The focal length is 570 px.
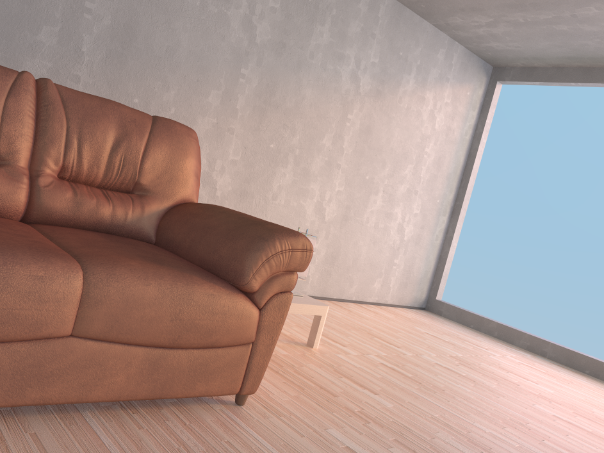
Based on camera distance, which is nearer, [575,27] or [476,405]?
[476,405]

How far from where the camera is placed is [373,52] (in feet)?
14.7

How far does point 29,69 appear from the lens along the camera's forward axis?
291cm

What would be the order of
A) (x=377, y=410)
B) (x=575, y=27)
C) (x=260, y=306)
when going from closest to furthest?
(x=260, y=306)
(x=377, y=410)
(x=575, y=27)

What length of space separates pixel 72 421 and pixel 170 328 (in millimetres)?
369

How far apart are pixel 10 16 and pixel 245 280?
1983 mm

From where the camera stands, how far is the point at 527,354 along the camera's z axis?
15.5 feet

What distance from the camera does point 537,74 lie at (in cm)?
521

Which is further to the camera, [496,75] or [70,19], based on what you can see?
[496,75]

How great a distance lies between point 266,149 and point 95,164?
191 cm

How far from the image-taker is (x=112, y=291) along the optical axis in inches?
62.2

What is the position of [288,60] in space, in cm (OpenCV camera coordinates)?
(-9, -116, 396)

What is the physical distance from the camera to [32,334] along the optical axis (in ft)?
4.78

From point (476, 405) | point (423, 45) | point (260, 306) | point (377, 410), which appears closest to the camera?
point (260, 306)

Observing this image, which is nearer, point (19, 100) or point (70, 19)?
point (19, 100)

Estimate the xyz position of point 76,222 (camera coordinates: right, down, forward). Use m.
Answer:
(-0.83, -0.01, 2.07)

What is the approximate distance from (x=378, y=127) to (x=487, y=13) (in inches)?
45.9

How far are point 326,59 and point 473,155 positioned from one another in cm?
210

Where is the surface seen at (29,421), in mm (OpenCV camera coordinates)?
(-738, 530, 1531)

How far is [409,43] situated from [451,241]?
1.96 m

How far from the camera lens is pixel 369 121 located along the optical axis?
461 centimetres

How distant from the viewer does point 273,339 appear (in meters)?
2.03

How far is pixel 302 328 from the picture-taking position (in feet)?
11.4
